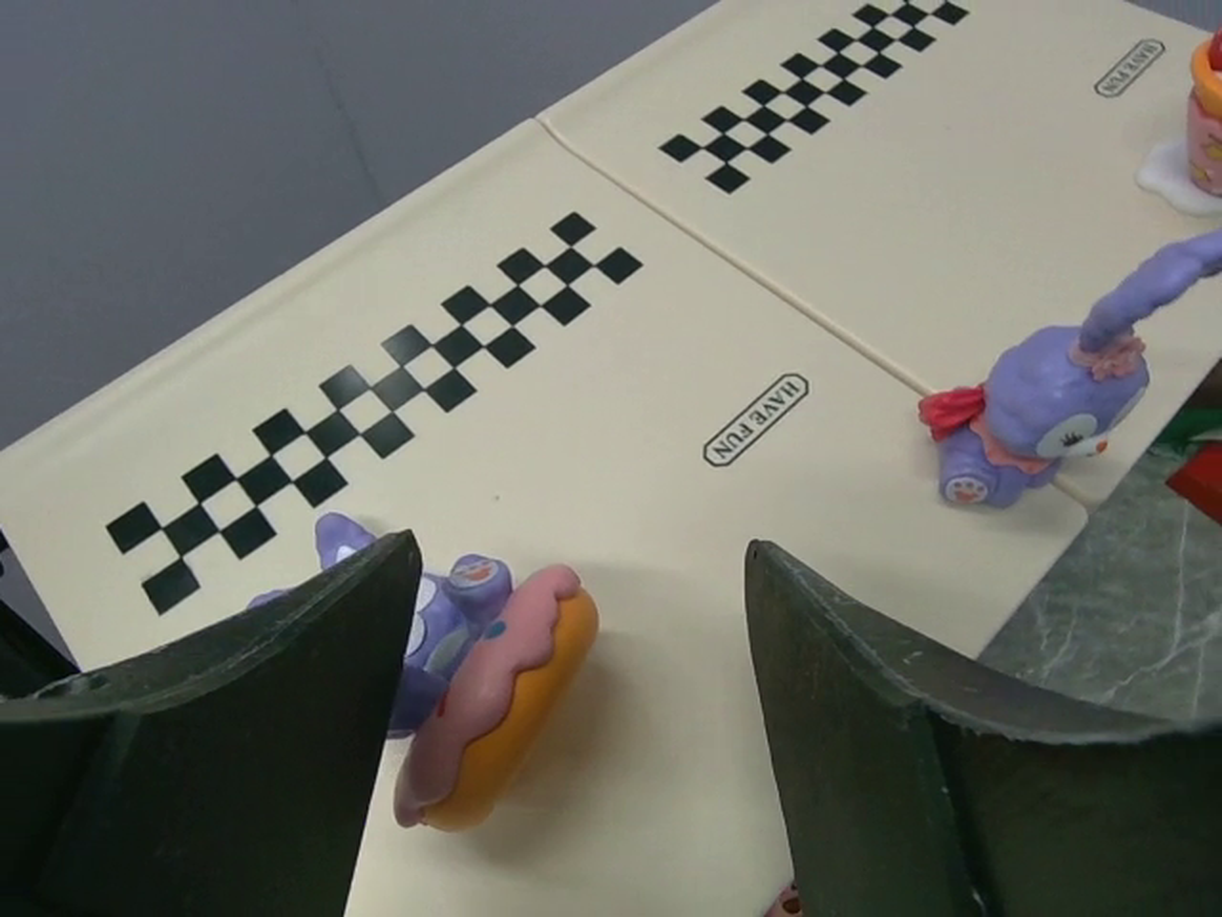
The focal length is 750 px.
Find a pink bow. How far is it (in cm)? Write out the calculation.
Position in the image: (1117, 362)
Edge pixels: (1075, 363), (1141, 354)
Size in the image = sqrt((1141 - 1075)^2 + (363 - 354)^2) = 67 px
Real size: about 1.4 cm
Depth = focal length * real size / size in the image = 750 * 1.4 / 67 = 15.7 cm
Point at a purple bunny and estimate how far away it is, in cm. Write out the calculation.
Position in the image: (1051, 402)
Edge pixels: (1059, 327), (1119, 422)
Size in the image = sqrt((1119 - 1059)^2 + (422 - 327)^2) = 112 px
Real size: about 2.6 cm
Depth = focal length * real size / size in the image = 750 * 2.6 / 112 = 17.4 cm
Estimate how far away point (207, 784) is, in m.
0.073
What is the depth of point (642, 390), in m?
0.235
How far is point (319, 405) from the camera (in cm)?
23.6
